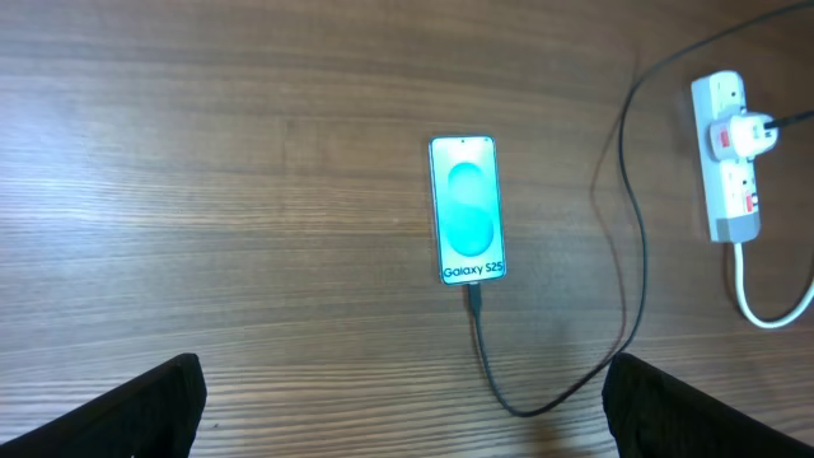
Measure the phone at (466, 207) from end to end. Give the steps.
Actual size ≈ 14.7 cm
Endpoints: (461, 136), (473, 281)
Size in the image = √((473 - 461)² + (281 - 136)²) = 145 px
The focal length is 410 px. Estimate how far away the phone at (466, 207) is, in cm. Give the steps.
Depth = focal length · actual size / size in the image = 410 · 14.7 / 145 = 41.6 cm
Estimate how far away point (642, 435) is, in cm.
8.3
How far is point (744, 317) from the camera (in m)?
0.531
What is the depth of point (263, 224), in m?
0.371
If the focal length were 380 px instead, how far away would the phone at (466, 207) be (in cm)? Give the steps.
Depth = focal length · actual size / size in the image = 380 · 14.7 / 145 = 38.5 cm
